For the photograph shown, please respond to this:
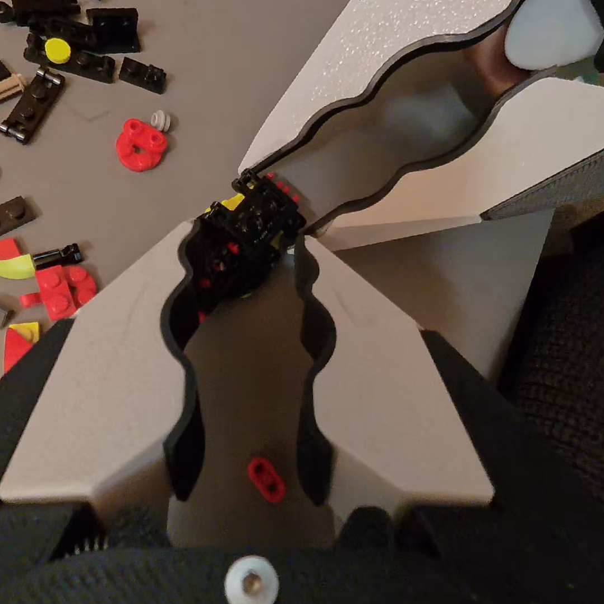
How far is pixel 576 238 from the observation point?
27.9 cm

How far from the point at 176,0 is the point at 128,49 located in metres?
0.033

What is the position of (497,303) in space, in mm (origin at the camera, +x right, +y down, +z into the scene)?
(89, 0, 221)

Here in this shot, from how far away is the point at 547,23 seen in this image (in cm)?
13.5

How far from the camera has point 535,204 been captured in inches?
5.27

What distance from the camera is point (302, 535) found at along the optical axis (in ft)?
0.535

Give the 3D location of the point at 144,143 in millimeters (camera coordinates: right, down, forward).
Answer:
(-56, -56, 151)

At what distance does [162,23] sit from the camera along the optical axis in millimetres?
167

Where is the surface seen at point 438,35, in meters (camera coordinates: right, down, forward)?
(0.036, -0.073, 0.123)

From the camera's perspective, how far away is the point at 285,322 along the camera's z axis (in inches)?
6.77

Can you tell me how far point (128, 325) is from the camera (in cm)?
9.1

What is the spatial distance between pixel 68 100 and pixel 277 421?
0.445 ft

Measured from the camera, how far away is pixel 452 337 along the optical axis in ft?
0.677

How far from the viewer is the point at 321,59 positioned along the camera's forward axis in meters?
0.131
